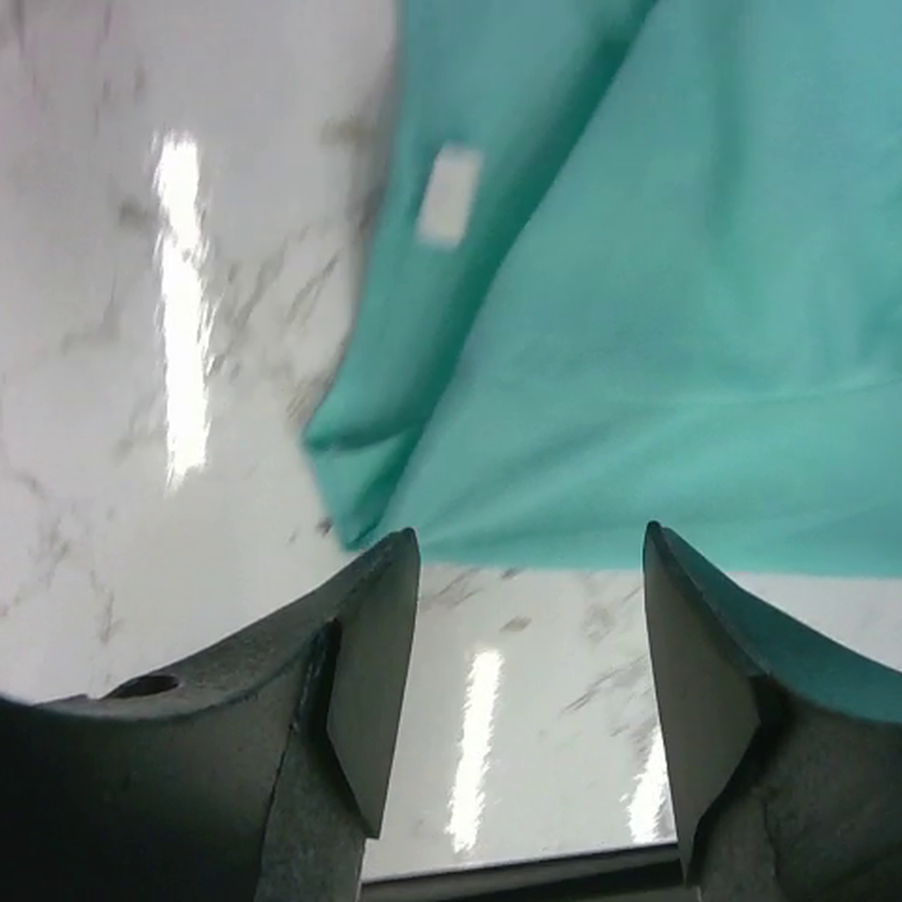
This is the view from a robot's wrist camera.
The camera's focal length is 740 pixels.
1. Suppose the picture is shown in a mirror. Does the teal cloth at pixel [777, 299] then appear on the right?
No.
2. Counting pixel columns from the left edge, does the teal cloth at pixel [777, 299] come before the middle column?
No.
